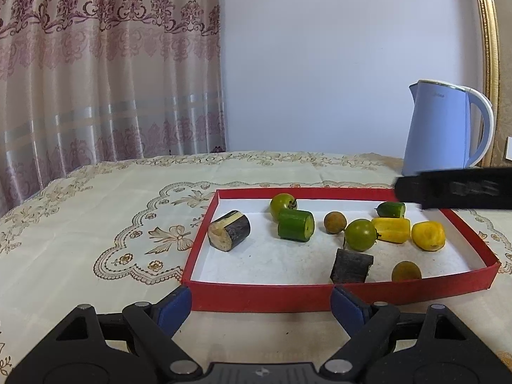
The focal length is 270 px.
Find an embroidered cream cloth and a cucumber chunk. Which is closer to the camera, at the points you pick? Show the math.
Embroidered cream cloth: at (88, 220), depth ~ 35.3 cm
Cucumber chunk: at (296, 225), depth ~ 27.9 cm
Comparison: 27.9 < 35.3
Closer: cucumber chunk
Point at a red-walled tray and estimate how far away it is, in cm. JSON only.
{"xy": [201, 234], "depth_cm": 26.2}
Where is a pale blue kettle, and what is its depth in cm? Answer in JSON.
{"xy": [440, 129], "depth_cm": 41.6}
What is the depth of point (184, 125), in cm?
117.6
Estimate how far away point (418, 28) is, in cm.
70.4
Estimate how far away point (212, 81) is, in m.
1.217
